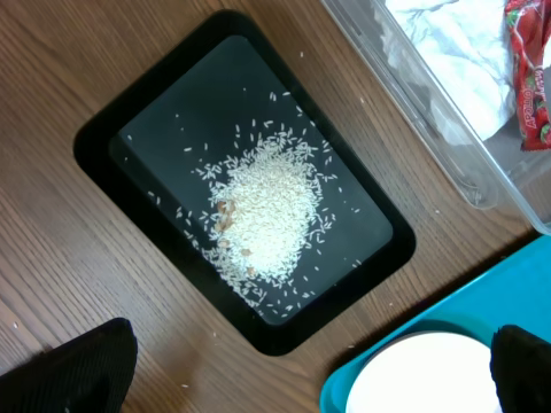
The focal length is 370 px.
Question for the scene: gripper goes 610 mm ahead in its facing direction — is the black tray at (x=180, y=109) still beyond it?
No
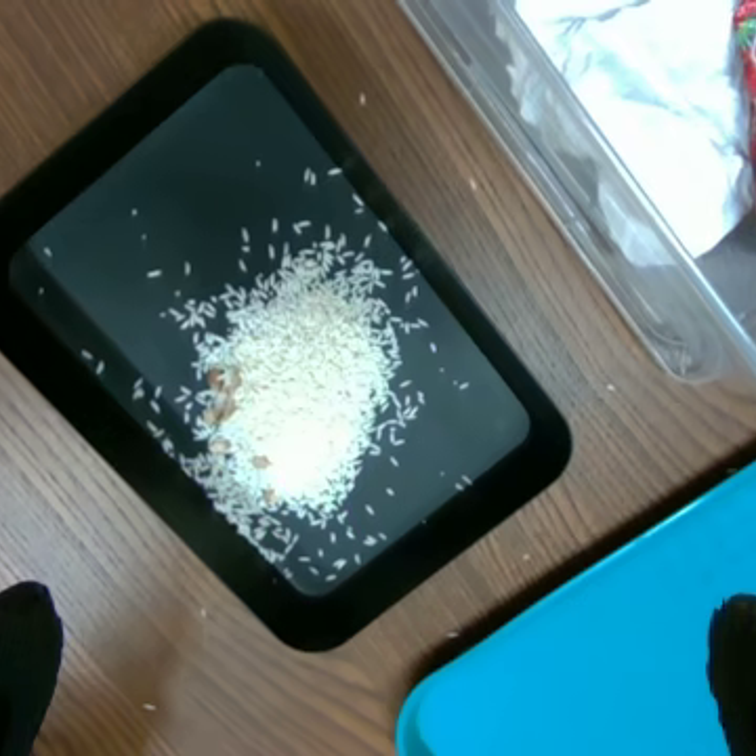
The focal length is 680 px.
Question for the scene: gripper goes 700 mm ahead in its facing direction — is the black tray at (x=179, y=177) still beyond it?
No
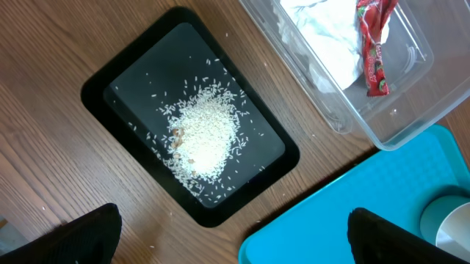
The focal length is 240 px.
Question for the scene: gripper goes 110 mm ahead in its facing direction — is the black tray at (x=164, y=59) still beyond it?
Yes
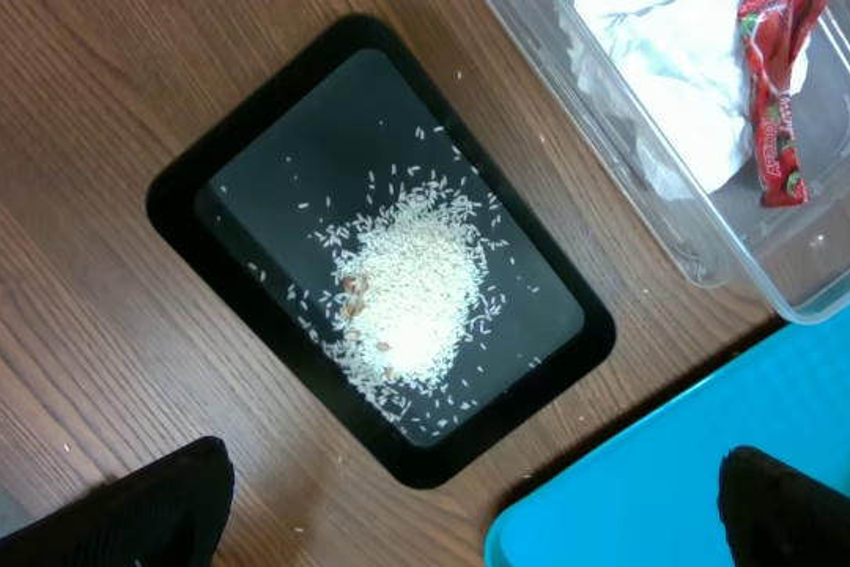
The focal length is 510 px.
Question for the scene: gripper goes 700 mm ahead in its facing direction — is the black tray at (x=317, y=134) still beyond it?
No
